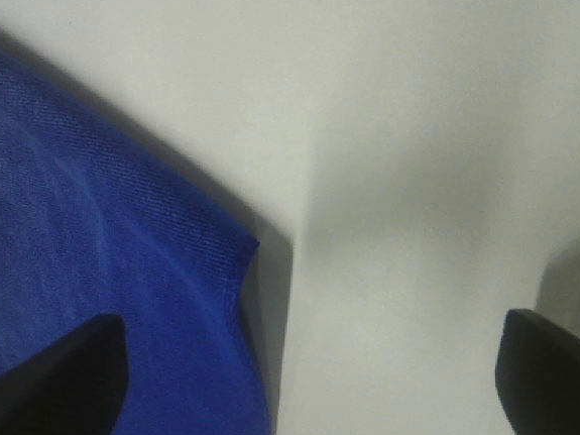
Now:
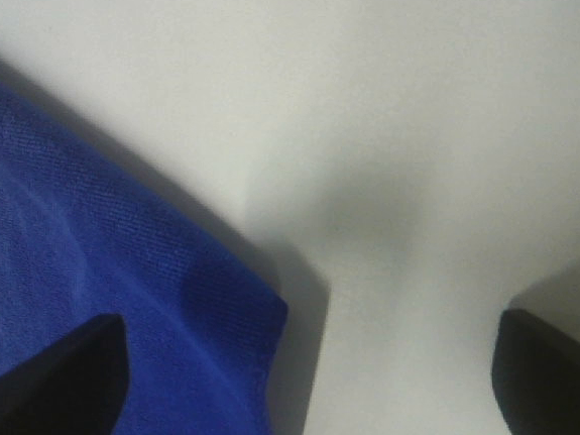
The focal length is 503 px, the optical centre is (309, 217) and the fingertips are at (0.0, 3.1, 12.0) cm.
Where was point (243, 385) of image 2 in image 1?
[220, 307]
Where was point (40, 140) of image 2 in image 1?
[62, 114]
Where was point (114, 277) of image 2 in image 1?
[124, 227]
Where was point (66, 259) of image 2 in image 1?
[89, 218]
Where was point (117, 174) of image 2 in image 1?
[121, 138]
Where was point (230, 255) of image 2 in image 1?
[210, 202]
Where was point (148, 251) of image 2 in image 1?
[144, 200]
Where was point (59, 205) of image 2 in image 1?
[77, 167]
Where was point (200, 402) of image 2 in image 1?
[197, 334]
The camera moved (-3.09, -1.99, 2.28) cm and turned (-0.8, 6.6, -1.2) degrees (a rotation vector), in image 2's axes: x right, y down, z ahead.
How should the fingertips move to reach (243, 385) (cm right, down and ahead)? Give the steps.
In image 1: (220, 307)
Lens distortion: small
Corrected for the turn = (220, 307) rotated by (0.8, -6.6, 1.2) degrees = (157, 300)
Shift in x = 157 - 243 = -86 px
Pixels from centre = 157 - 309 = -152 px
Depth = (focal length · move right - pixels from centre · move ahead) / shift = (503 · (-3.09) - (-152) · 2.28) / (-86) = (-1554.27 - (-346.56)) / (-86) = -1207.71 / (-86) = 14.0 cm
Right of the camera = (x - centre x) · depth / focal length = (243 - 309) · 14.0 / 503 = -1.8 cm
Down from the camera = (y - centre y) · depth / focal length = (385 - 217) · 14.0 / 503 = 4.7 cm
From the fingertips = (right, down, depth) - fingertips = (-1.8, 4.7, 14.0) - (0.0, 3.1, 12.0) = (-1.8, 1.6, 2.0) cm
Between the fingers? no
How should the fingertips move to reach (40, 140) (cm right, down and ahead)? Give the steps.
In image 1: (62, 114)
Lens distortion: small
Corrected for the turn = (62, 114) rotated by (0.8, -6.6, 1.2) degrees = (-13, 93)
Shift in x = -13 - 40 = -53 px
Pixels from centre = -13 - 309 = -322 px
Depth = (focal length · move right - pixels from centre · move ahead) / shift = (503 · (-3.09) - (-322) · 2.28) / (-53) = (-1554.27 - (-734.16)) / (-53) = -820.11 / (-53) = 15.5 cm
Right of the camera = (x - centre x) · depth / focal length = (40 - 309) · 15.5 / 503 = -8.3 cm
Down from the camera = (y - centre y) · depth / focal length = (140 - 217) · 15.5 / 503 = -2.4 cm
From the fingertips = (right, down, depth) - fingertips = (-8.3, -2.4, 15.5) - (0.0, 3.1, 12.0) = (-8.3, -5.5, 3.5) cm
Between the fingers? no
